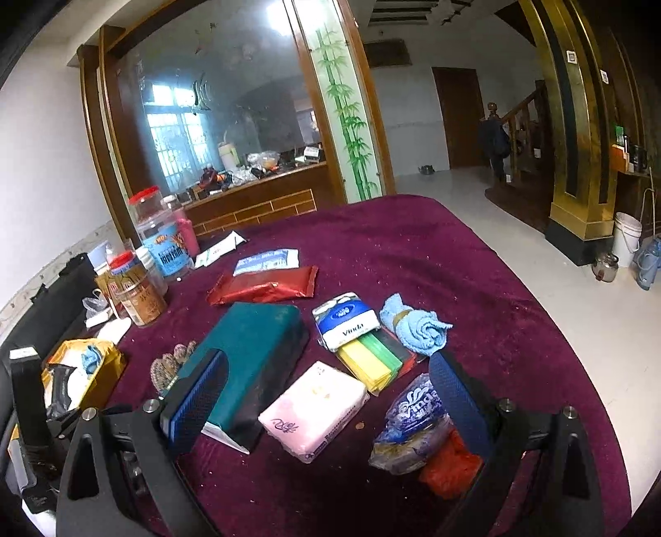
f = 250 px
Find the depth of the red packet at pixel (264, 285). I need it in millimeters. Roughly 360 mm
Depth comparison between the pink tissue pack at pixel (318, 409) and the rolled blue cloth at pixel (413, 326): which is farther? The rolled blue cloth
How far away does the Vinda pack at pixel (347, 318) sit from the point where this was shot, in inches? Roughly 8.9 in
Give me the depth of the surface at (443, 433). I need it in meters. Roughly 0.127 m
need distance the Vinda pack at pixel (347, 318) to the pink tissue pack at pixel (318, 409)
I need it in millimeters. Roughly 86 mm
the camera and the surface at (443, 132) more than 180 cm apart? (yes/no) Yes
